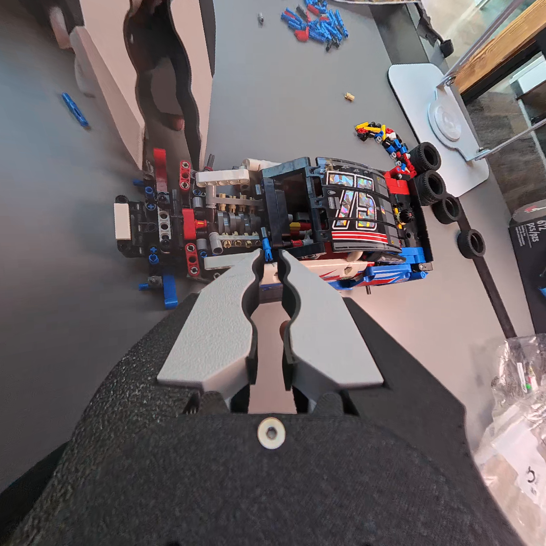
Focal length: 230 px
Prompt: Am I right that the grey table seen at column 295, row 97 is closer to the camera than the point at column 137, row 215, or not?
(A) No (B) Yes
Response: A

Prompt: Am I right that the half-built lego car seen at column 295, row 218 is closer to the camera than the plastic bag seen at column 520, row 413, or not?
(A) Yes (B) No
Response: A

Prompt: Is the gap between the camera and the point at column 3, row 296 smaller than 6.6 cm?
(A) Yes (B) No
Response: B

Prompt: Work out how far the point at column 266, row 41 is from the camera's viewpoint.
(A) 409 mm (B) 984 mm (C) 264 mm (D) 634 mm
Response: C

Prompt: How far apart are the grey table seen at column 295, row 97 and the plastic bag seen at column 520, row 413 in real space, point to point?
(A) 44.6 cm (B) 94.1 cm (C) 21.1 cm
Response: A

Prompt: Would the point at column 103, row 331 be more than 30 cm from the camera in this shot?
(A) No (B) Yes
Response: A

